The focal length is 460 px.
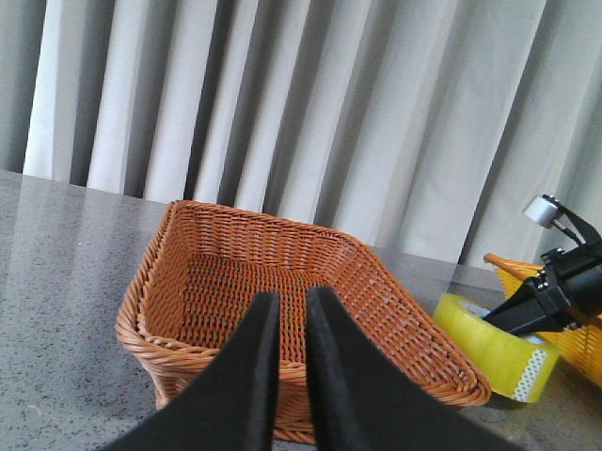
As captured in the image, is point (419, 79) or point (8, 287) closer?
point (8, 287)

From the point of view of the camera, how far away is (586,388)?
496mm

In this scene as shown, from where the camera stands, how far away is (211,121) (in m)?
0.726

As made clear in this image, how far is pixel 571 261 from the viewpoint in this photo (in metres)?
0.427

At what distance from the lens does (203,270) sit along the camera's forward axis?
1.633 ft

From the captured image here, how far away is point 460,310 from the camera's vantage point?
1.478 ft

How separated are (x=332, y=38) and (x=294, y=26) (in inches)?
2.41

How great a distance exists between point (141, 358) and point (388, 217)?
0.594m

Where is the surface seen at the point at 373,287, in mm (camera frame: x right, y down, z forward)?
(74, 84, 471)

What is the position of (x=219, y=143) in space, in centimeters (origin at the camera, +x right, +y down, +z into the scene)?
(-12.9, -9.7, 72.6)

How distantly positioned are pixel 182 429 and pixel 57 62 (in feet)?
2.320

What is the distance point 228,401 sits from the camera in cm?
6.7

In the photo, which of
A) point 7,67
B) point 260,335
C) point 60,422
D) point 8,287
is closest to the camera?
point 260,335

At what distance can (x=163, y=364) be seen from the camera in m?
0.241

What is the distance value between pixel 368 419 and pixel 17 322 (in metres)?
0.362

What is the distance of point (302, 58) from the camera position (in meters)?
0.730

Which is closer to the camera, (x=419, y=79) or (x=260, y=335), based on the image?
(x=260, y=335)

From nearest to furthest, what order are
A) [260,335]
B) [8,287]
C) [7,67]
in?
[260,335] < [8,287] < [7,67]

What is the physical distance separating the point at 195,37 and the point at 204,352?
55.8cm

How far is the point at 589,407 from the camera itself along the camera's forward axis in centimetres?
45.7

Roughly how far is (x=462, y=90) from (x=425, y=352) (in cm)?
51.6

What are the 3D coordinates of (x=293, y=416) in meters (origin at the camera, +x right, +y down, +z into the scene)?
(-0.005, 0.132, 0.290)

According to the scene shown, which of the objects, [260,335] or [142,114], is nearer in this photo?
[260,335]
